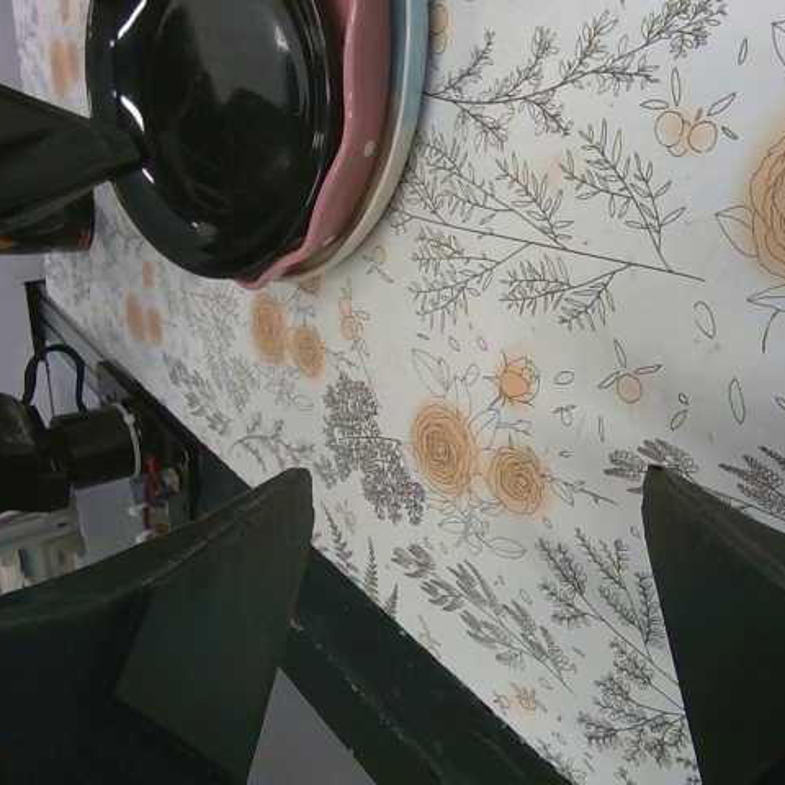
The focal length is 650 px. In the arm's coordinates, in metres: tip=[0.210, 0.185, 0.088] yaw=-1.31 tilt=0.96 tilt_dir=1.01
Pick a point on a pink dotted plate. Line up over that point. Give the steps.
Pink dotted plate: pixel (368, 69)
Going straight down, the gripper lands at: (648, 421)
Error right in the image ≈ -0.104 m
Error up in the image ≈ 0.116 m
Image right, in the arm's axes = (cos(yaw), sin(yaw)) = (cos(-1.31), sin(-1.31)) = (0.258, -0.966)
Image up, in the arm's axes = (-sin(yaw), cos(yaw)) = (0.966, 0.258)
Move = error right * image right + error up * image up = -0.104 * (0.258, -0.966) + 0.116 * (0.966, 0.258) = (0.085, 0.130) m
Target = tip + move = (0.210, 0.185) + (0.085, 0.130) = (0.295, 0.315) m
Length of the move = sqrt(0.085^2 + 0.130^2) = 0.155 m
Lined up already (within 0.02 m)? 0.155 >= 0.02, so no
